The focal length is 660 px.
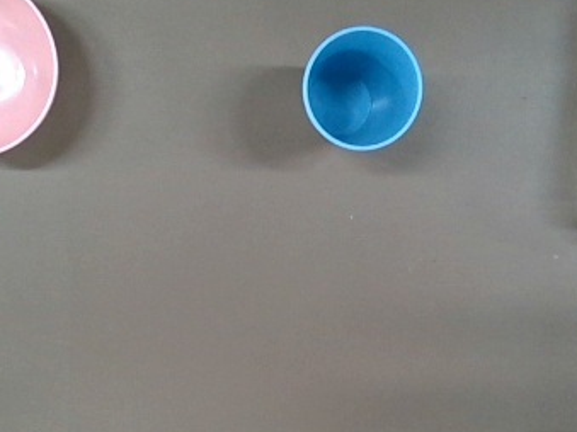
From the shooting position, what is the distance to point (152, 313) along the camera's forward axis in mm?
567

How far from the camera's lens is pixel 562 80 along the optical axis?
584 millimetres

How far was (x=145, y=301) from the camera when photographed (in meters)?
0.57

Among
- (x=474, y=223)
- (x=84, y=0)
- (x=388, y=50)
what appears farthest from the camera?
(x=474, y=223)

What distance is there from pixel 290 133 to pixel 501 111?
0.18 m

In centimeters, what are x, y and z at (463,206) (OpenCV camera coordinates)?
(15.4, -0.7, 58.4)

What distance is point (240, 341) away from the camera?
1.885 ft

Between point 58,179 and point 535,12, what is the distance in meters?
0.43

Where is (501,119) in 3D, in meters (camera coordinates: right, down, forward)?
(0.184, -0.082, 0.582)

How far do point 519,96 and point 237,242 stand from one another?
0.28 meters

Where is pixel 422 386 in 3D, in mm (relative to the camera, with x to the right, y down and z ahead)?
(123, 156, 592)

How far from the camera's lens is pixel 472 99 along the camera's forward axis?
0.58 metres

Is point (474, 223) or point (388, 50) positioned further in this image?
point (474, 223)

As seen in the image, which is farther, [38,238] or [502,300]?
[502,300]

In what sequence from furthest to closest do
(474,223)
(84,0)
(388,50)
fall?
(474,223) > (84,0) > (388,50)

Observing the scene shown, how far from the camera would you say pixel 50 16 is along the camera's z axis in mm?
546

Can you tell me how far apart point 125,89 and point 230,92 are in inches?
3.43

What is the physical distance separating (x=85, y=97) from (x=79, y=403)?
0.27 meters

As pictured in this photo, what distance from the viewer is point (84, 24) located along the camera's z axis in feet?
1.80

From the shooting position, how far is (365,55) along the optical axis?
1.673ft

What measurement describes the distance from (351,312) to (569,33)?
0.30 metres

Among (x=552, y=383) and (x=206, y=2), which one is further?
(x=552, y=383)

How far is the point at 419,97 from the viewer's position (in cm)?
46.9
